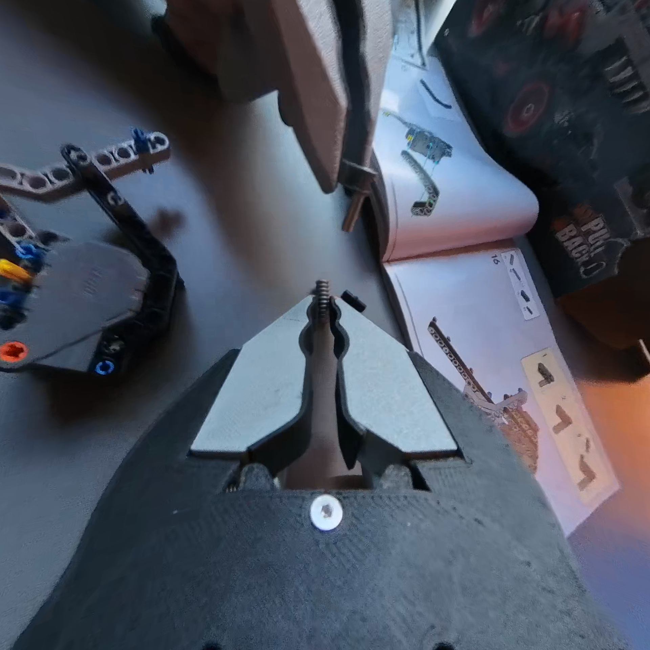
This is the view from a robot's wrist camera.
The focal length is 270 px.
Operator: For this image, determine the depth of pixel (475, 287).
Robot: Around 19.3 cm.
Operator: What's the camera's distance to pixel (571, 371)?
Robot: I'd estimate 20.8 cm.
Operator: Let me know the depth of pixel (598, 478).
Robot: The depth is 19.1 cm.
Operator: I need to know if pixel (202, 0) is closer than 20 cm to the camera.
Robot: yep
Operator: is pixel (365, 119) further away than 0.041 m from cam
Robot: yep
